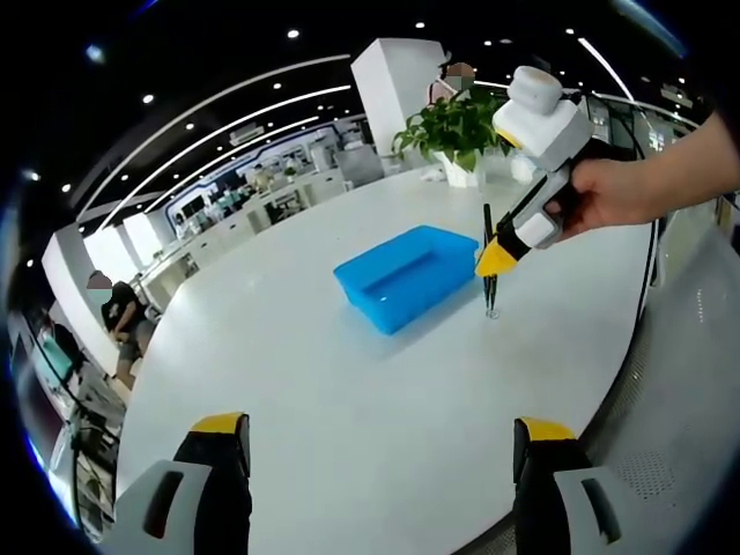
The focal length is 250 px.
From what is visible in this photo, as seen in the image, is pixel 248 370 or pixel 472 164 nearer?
pixel 248 370

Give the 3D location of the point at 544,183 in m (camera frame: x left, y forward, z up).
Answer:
(-0.143, 0.167, 0.104)

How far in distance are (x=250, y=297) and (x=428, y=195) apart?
0.574m

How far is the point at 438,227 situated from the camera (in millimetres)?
496

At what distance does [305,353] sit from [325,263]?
0.247 meters

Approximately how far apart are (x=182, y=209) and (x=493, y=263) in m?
5.104

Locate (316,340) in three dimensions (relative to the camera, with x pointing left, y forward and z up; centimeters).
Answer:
(9.1, 31.8, -5.5)

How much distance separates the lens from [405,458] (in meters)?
0.172

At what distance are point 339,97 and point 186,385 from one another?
5629 mm

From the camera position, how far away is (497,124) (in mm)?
144

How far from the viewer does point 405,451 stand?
0.581ft

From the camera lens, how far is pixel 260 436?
0.215 meters

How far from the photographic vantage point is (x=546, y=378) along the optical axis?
0.185 meters

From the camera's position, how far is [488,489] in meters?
0.130

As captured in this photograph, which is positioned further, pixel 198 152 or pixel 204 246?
pixel 198 152

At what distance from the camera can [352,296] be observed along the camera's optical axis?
0.314 m

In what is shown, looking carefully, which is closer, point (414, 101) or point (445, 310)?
point (445, 310)

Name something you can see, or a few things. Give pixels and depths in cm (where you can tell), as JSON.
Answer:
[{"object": "container", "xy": [406, 275]}, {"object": "tweezers", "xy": [490, 288], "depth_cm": 24.7}]
